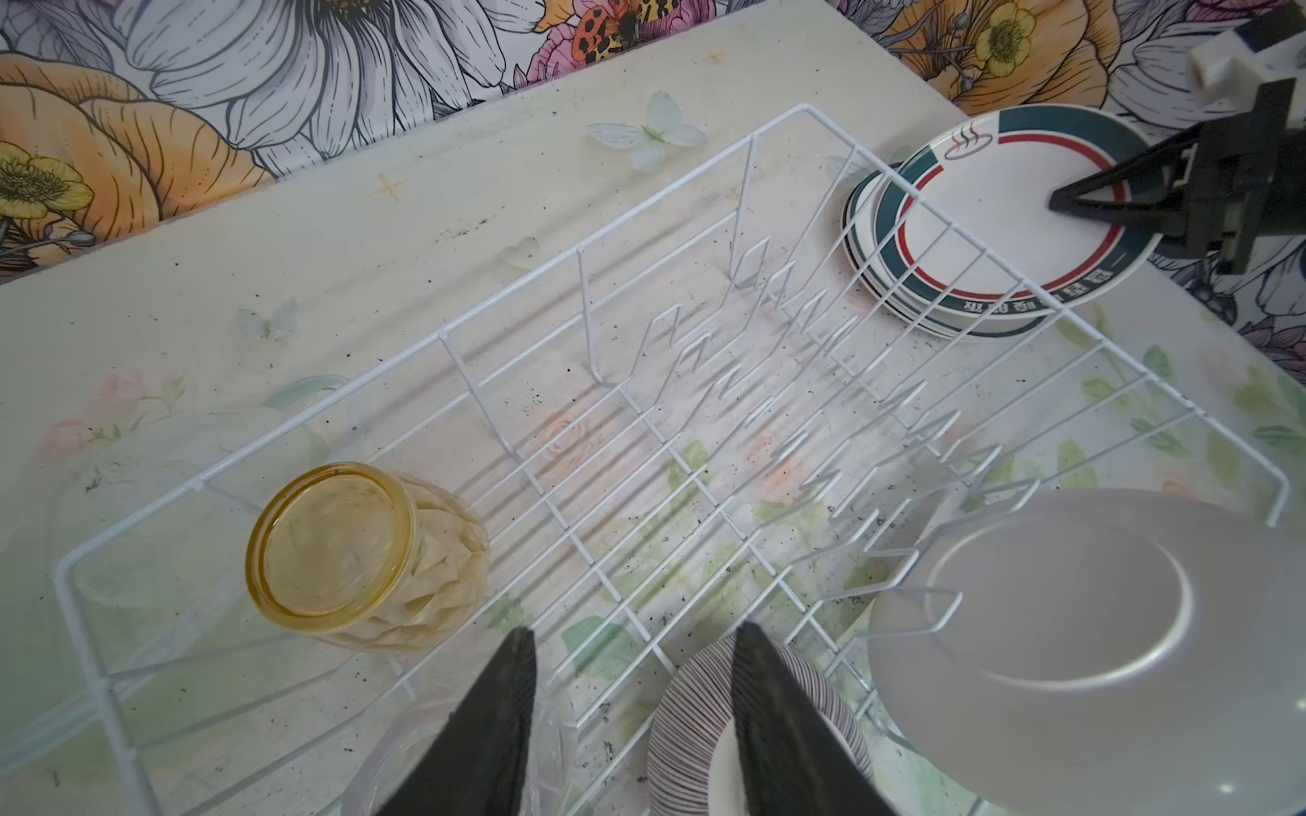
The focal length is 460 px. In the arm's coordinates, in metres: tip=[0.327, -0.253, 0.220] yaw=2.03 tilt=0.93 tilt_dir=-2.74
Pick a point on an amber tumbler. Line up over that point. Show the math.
Amber tumbler: pixel (361, 558)
Going straight down, the gripper lands at: (609, 646)
Error right in the picture ≈ -0.101 m
Error up in the picture ≈ 0.032 m
Picture right, in the arm's axes = (cos(yaw), sin(yaw)) = (cos(2.03), sin(2.03)) = (-0.443, 0.896)
Picture up, in the arm's axes = (-sin(yaw), cos(yaw)) = (-0.896, -0.443)
Move = error right × picture right + error up × picture up = -0.101 × (-0.443, 0.896) + 0.032 × (-0.896, -0.443) = (0.016, -0.105) m
New position = tip + move = (0.327, -0.253) + (0.016, -0.105) = (0.343, -0.358) m
Length of the move = √(0.016² + (-0.105)²) = 0.106 m
Lined up to begin with (within 0.02 m)? 0.106 ≥ 0.02, so no
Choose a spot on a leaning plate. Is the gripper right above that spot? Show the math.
Leaning plate: pixel (1096, 636)
Going straight down, the gripper lands at: (609, 646)
Error right in the picture ≈ 0.197 m
Error up in the picture ≈ 0.002 m
Picture right, in the arm's axes = (cos(yaw), sin(yaw)) = (cos(2.03), sin(2.03)) = (-0.443, 0.896)
Picture up, in the arm's axes = (-sin(yaw), cos(yaw)) = (-0.896, -0.443)
Move = error right × picture right + error up × picture up = 0.197 × (-0.443, 0.896) + 0.002 × (-0.896, -0.443) = (-0.089, 0.176) m
New position = tip + move = (0.327, -0.253) + (-0.089, 0.176) = (0.238, -0.077) m
Length of the move = √((-0.089)² + 0.176²) = 0.197 m
Lined up (within 0.02 m)? 0.197 ≥ 0.02, so no
